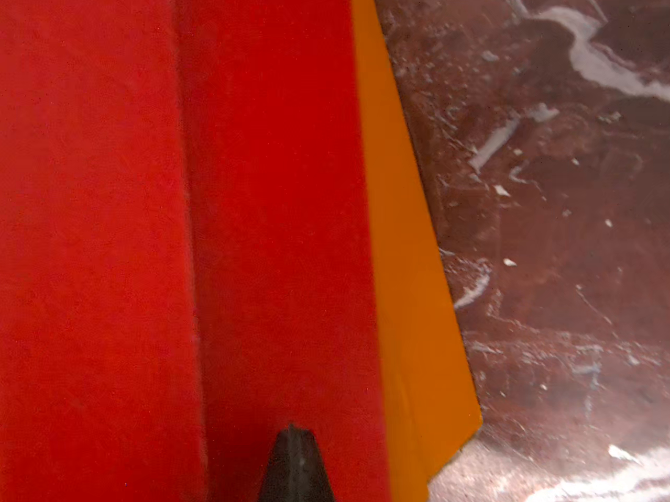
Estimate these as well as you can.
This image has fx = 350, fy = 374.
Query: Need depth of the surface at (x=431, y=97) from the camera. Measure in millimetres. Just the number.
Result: 252
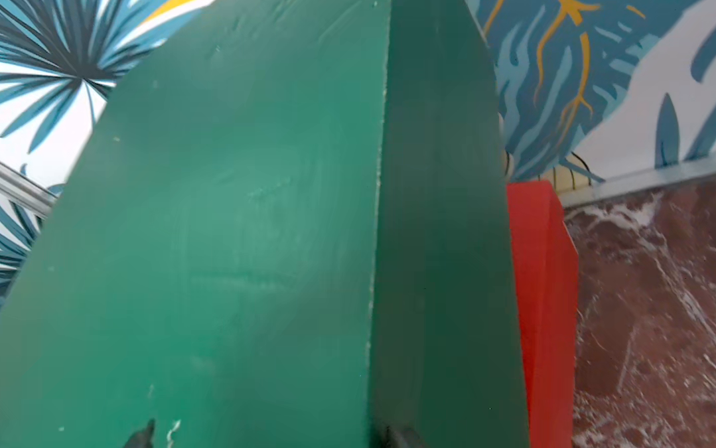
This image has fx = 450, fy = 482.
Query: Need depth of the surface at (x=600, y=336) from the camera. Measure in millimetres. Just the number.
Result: 549
